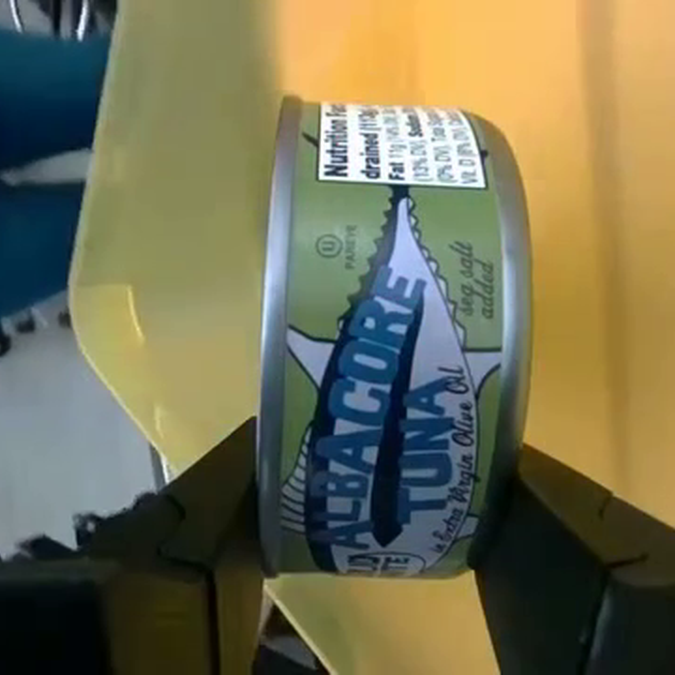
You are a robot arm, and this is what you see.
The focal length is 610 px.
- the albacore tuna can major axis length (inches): 2.7
